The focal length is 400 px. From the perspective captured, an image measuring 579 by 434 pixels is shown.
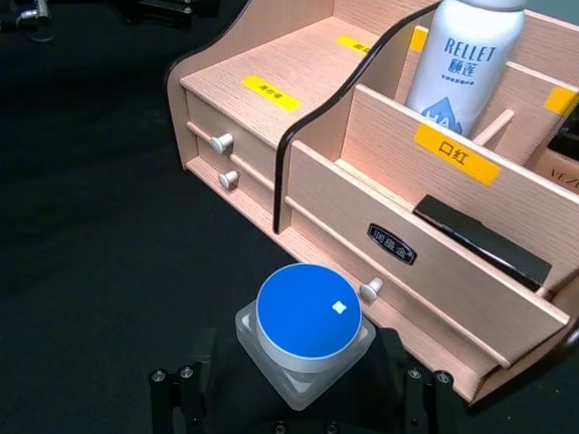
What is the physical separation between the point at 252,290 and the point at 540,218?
0.567ft

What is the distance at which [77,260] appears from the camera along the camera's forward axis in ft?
0.89

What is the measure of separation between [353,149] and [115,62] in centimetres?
32.8

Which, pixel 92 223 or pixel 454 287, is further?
pixel 92 223

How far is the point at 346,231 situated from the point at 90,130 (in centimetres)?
27.2

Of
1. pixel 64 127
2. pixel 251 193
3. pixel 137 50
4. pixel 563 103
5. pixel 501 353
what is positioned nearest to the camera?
pixel 501 353

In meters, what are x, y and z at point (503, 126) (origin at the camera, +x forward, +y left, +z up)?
(0.239, -0.128, 0.055)

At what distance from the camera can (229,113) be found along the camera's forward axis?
0.26 m

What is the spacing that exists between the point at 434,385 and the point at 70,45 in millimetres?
531

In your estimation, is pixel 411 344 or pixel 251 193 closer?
pixel 411 344

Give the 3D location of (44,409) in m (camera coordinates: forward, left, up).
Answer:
(0.211, 0.134, -0.105)

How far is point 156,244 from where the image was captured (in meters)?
0.29

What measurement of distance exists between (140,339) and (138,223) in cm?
9.4

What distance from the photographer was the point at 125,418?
211 mm

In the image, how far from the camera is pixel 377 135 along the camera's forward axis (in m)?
0.26

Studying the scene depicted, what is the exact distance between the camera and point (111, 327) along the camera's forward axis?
243 mm

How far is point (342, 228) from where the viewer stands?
0.24 meters

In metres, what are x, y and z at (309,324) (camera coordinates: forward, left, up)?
(0.195, -0.010, -0.053)

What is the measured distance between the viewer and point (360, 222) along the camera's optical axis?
22.5 cm

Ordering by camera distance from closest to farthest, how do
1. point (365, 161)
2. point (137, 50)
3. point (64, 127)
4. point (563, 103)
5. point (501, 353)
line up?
point (501, 353), point (563, 103), point (365, 161), point (64, 127), point (137, 50)

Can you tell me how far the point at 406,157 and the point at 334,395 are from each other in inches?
5.87

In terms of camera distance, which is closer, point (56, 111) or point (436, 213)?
point (436, 213)

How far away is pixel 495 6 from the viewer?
183mm
